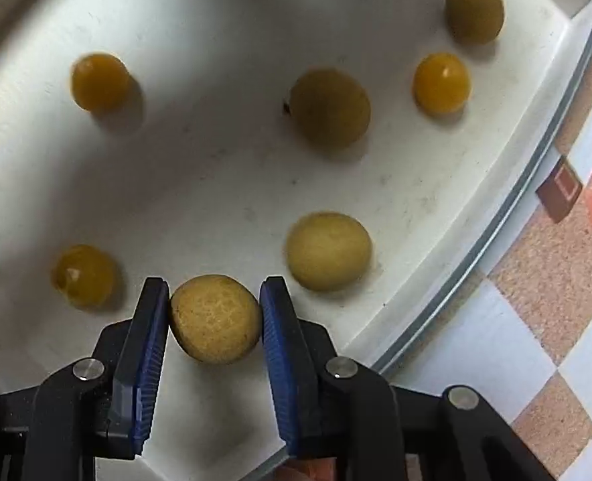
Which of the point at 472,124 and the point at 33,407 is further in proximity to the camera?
the point at 472,124

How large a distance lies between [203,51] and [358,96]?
62mm

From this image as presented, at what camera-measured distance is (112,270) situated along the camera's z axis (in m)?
0.135

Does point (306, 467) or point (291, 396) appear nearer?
point (291, 396)

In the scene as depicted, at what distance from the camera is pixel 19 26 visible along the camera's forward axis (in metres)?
0.135

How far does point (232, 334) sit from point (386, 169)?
3.12 inches

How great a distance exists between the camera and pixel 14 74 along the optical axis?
13.6 cm

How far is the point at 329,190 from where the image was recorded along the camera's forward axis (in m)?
0.144

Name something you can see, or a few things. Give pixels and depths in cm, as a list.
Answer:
- shallow white cardboard tray (550, 79): 14.1 cm

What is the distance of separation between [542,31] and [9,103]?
0.243 meters

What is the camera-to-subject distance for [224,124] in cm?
14.1

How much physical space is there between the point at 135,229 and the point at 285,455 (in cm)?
9.4

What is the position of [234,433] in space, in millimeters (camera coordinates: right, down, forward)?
(-20, 76, 148)

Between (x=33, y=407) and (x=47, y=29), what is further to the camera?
(x=47, y=29)

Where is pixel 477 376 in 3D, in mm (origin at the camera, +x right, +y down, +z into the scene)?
(79, 58, 158)

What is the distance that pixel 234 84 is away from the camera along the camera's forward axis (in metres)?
0.140

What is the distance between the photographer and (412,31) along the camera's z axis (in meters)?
0.144

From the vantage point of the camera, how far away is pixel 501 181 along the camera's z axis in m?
0.131
